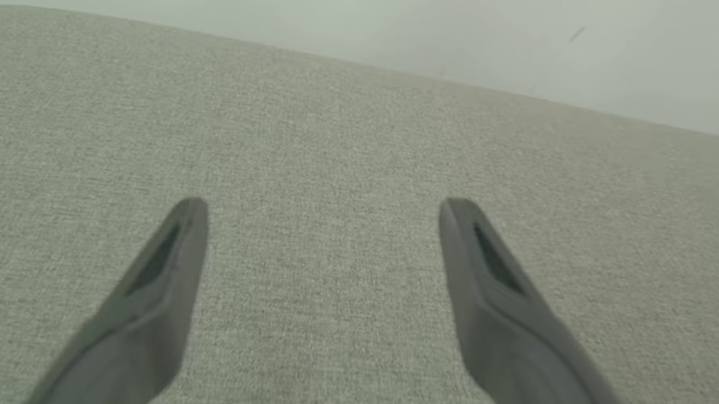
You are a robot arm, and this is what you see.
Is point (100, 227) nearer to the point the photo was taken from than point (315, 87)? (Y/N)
Y.

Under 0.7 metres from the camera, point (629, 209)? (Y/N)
Y.

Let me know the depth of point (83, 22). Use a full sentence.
From the viewpoint of this photo, point (83, 22) is 0.368 metres away.

